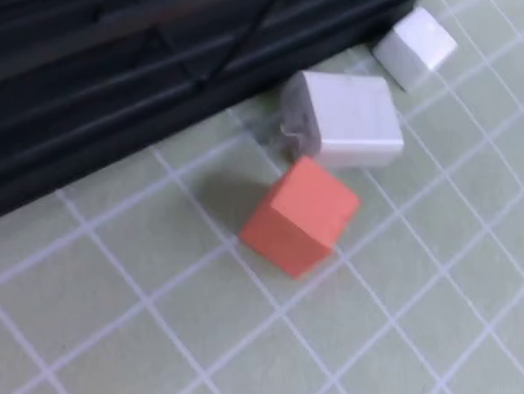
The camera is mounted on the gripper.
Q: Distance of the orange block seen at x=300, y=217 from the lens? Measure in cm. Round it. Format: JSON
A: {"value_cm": 37}
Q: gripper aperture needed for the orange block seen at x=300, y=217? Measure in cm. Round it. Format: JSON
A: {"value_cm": 4}
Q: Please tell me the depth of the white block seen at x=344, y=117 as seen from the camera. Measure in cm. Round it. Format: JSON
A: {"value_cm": 42}
